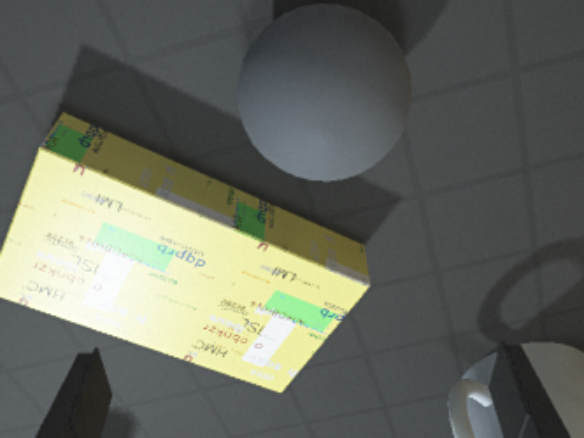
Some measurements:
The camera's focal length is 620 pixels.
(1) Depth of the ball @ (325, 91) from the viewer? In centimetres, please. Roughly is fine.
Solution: Looks like 20cm.
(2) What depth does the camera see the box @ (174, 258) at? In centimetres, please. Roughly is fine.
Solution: It's roughly 29cm from the lens.
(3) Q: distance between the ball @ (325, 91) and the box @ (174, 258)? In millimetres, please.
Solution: The distance is about 122mm.
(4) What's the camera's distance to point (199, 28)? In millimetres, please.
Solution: Roughly 254mm from the viewpoint.
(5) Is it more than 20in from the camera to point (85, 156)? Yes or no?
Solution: No.
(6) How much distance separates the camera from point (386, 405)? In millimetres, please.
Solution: Maybe 402mm.
